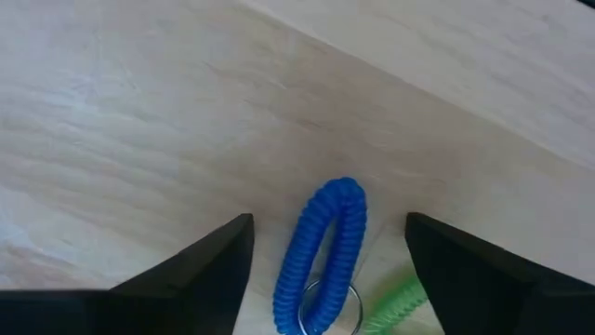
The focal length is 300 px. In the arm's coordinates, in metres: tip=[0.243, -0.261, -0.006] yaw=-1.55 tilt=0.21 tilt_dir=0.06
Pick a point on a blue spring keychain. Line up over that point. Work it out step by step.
Blue spring keychain: at (324, 251)
Spot straight below the gripper: (327, 223)
Offset right in the picture ≈ 0.000 m
Offset up in the picture ≈ -0.010 m
Picture right, in the arm's axes = (cos(yaw), sin(yaw)) = (cos(-1.55), sin(-1.55)) = (0.021, -1.000)
Picture up, in the arm's axes = (-sin(yaw), cos(yaw)) = (1.000, 0.021)
Move = offset right * picture right + offset up * picture up = 0.000 * (0.021, -1.000) + (-0.010) * (1.000, 0.021) = (-0.010, 0.000) m
Target = tip + move = (0.243, -0.261) + (-0.010, 0.000) = (0.233, -0.261) m
Length of the move = sqrt((-0.010)^2 + 0.000^2) = 0.010 m
Lined up before the move (within 0.02 m)? 0.010 < 0.02, so yes
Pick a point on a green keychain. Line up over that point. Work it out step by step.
Green keychain: at (395, 302)
Spot straight below the gripper: (327, 223)
Offset right in the picture ≈ 0.025 m
Offset up in the picture ≈ -0.031 m
Picture right, in the arm's axes = (cos(yaw), sin(yaw)) = (cos(-1.55), sin(-1.55)) = (0.021, -1.000)
Picture up, in the arm's axes = (-sin(yaw), cos(yaw)) = (1.000, 0.021)
Move = offset right * picture right + offset up * picture up = 0.025 * (0.021, -1.000) + (-0.031) * (1.000, 0.021) = (-0.030, -0.026) m
Target = tip + move = (0.243, -0.261) + (-0.030, -0.026) = (0.213, -0.287) m
Length of the move = sqrt((-0.030)^2 + (-0.026)^2) = 0.040 m
Lined up before the move (within 0.02 m)? 0.040 >= 0.02, so no
